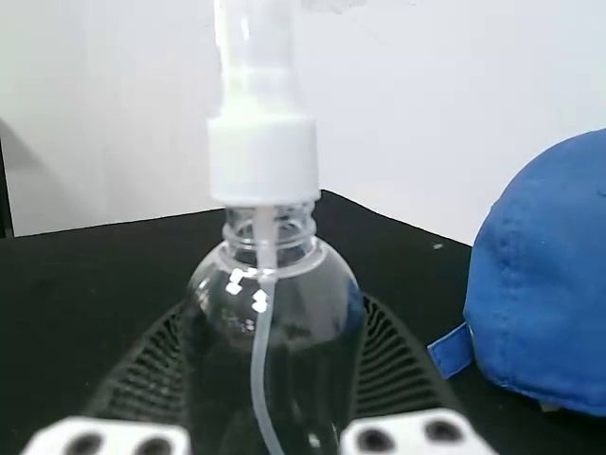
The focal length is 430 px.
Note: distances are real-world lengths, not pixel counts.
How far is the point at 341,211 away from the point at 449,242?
11.0 cm

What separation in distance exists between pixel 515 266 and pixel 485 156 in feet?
0.731

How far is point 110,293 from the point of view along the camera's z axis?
257mm

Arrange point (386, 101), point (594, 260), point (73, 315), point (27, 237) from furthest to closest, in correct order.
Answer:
point (386, 101), point (27, 237), point (73, 315), point (594, 260)

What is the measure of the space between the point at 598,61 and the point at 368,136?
22.0 cm

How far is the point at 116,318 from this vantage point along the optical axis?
0.765ft

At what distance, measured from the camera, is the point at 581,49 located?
1.050 feet

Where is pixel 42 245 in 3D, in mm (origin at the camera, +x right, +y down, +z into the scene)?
(-186, 17, 315)

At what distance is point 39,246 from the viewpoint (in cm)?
31.3

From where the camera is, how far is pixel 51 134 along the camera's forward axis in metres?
1.395

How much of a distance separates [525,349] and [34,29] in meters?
1.535

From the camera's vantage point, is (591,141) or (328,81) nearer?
(591,141)

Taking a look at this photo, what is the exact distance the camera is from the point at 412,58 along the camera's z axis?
0.428 m

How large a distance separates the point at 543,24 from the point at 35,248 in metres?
0.419

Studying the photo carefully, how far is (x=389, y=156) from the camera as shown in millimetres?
463

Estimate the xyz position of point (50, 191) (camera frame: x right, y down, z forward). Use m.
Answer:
(-0.855, -0.108, 1.497)

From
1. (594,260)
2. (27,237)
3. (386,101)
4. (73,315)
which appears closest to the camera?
(594,260)

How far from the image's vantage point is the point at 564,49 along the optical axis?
329 mm

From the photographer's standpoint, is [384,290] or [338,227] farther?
[338,227]

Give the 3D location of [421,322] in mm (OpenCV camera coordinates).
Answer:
(71, 57, 247)

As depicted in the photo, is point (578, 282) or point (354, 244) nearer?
point (578, 282)

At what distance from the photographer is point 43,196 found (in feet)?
4.916

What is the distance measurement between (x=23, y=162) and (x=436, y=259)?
1.534m
